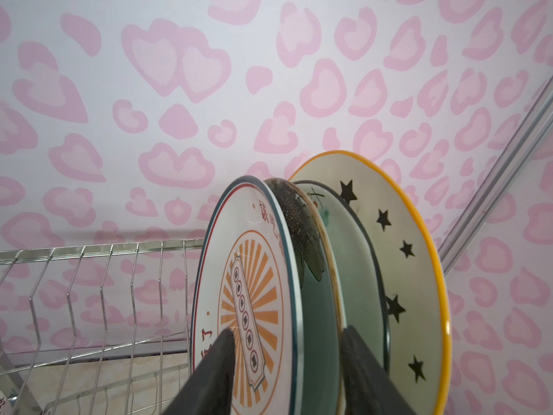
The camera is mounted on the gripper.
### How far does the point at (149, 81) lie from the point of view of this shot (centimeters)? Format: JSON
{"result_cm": 29.6}

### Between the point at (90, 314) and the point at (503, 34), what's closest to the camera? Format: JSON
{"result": "point at (503, 34)"}

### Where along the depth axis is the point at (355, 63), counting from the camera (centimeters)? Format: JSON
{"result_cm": 32.6}

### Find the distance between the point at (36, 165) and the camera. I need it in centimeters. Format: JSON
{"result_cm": 31.6}

